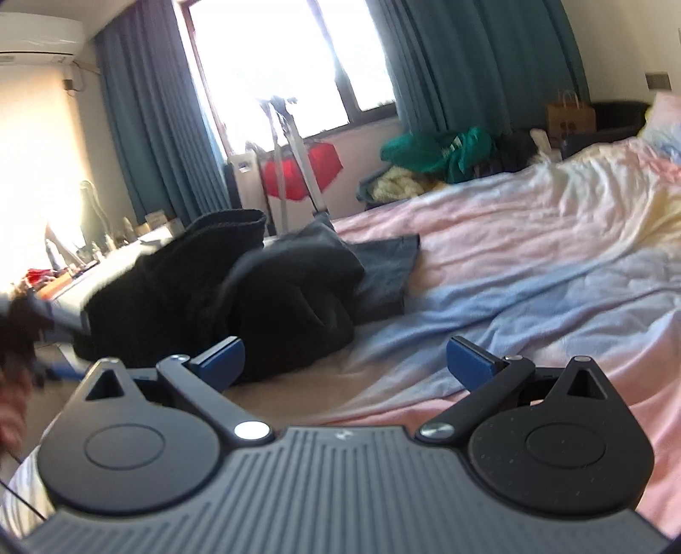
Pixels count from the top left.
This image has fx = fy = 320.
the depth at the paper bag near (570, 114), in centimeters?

about 124.3 cm

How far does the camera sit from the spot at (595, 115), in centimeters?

about 117.9 cm

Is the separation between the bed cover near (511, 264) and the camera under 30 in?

yep

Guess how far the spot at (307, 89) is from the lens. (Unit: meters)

about 1.809 m

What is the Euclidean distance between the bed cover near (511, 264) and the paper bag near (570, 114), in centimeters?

about 152.4 cm

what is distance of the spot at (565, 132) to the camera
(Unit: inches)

about 51.8 in

